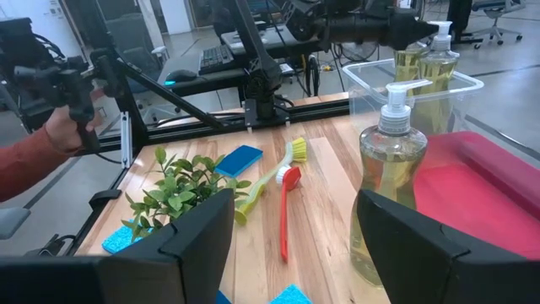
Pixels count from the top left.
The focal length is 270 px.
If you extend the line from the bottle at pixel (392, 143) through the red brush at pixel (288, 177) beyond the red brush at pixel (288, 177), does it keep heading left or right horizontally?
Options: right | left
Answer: left
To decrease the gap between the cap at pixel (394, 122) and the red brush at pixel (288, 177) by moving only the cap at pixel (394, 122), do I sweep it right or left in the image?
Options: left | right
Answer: left
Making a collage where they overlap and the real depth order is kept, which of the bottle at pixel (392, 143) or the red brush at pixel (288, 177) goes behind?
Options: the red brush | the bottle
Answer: the red brush
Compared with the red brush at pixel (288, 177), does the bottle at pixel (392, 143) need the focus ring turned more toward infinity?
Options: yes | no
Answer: no
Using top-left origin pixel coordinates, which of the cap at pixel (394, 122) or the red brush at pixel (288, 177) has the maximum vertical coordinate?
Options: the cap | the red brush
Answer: the red brush
